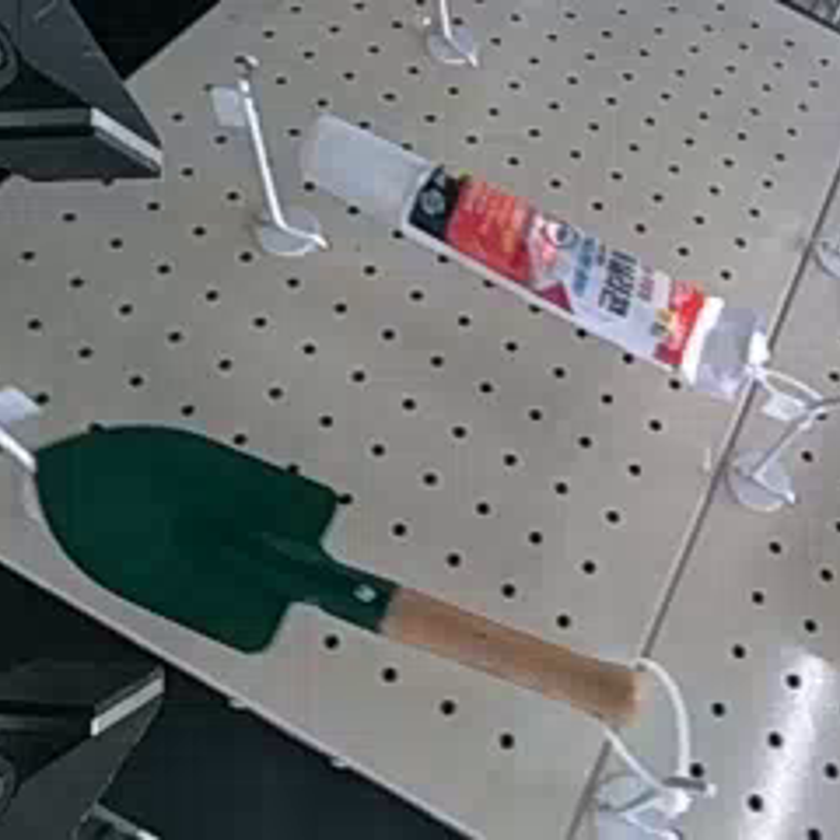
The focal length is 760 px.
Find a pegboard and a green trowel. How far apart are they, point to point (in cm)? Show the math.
Pegboard: at (509, 446), depth ≈ 38.2 cm
Green trowel: at (187, 523), depth ≈ 24.8 cm
Gap across the image ≈ 10.7 cm
Depth gap = 38.2 − 24.8 = 13.4 cm
Total distance = √(gap across the image² + depth gap²) = √(10.7² + 13.4²) = 17.1 cm
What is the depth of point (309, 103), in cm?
45.1
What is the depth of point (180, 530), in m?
0.247
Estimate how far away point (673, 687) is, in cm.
33.3
